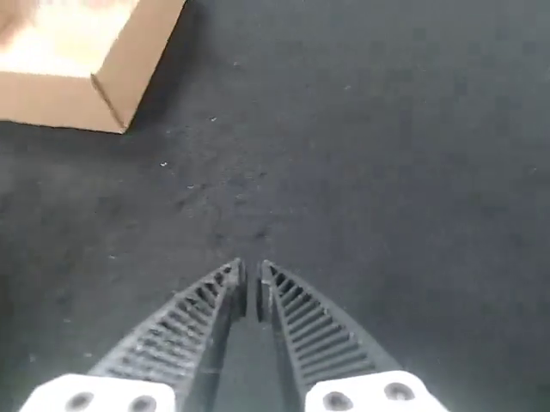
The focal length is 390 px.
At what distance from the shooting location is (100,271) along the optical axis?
8.45 inches

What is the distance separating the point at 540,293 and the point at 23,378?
259 mm

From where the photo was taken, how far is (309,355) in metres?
0.090

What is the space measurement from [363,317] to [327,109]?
12.8cm

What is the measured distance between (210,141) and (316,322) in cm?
16.9

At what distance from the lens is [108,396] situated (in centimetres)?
7.2

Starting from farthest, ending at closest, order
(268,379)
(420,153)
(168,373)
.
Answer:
(420,153) > (268,379) > (168,373)

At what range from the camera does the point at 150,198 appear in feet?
0.758

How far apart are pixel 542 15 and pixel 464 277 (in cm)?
19.6

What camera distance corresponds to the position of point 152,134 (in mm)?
252

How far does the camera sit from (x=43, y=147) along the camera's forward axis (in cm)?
25.4

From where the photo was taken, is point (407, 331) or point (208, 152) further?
point (208, 152)

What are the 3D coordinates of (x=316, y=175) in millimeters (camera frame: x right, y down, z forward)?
(27, -15, 228)

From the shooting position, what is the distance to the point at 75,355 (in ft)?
0.647

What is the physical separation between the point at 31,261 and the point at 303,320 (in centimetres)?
18.9

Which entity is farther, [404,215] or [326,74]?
[326,74]

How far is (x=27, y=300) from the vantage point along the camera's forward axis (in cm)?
21.2

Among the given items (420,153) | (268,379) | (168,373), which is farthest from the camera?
(420,153)

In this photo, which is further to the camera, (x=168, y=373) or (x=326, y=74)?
(x=326, y=74)

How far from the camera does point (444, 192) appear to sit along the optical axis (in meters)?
0.216

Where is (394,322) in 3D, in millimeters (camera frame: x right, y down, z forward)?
(61, 59, 191)

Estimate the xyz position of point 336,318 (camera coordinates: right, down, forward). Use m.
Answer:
(0.017, 0.030, 0.098)

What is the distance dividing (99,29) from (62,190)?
0.463 feet
